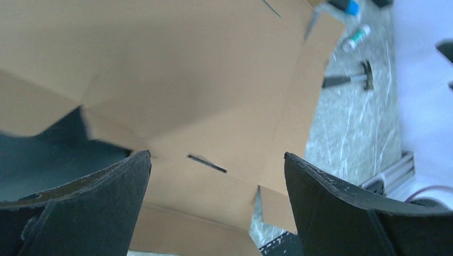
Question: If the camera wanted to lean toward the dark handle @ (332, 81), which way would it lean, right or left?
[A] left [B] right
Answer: [B] right

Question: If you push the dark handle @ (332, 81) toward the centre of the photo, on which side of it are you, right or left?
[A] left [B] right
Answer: [B] right

